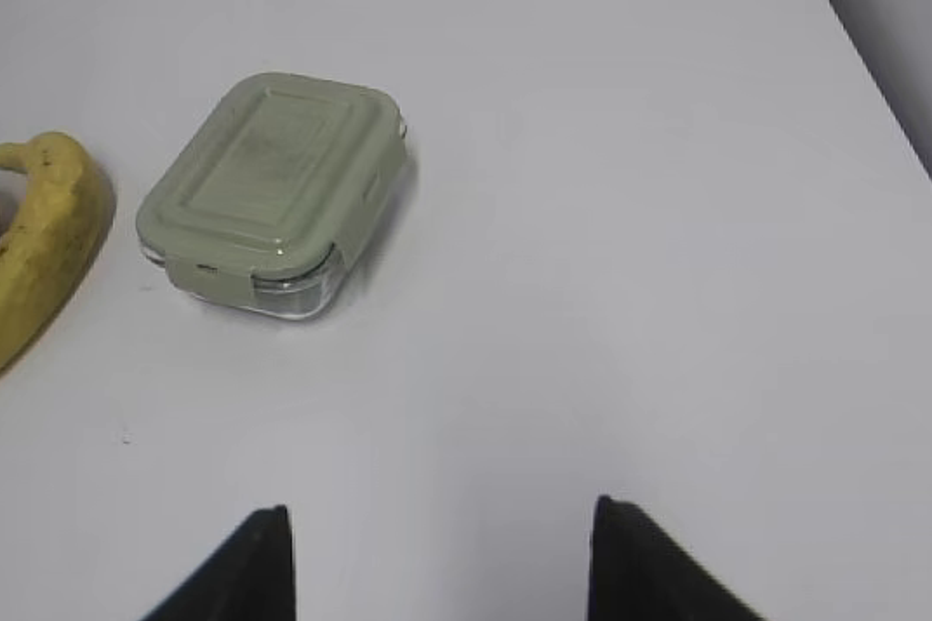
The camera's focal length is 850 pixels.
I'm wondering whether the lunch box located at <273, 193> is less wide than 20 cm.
Yes.
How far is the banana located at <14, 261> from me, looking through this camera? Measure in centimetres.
42.8 cm.
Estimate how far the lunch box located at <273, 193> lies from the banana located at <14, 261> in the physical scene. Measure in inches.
5.4 in.
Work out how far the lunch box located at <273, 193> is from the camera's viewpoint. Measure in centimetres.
41.3 cm.
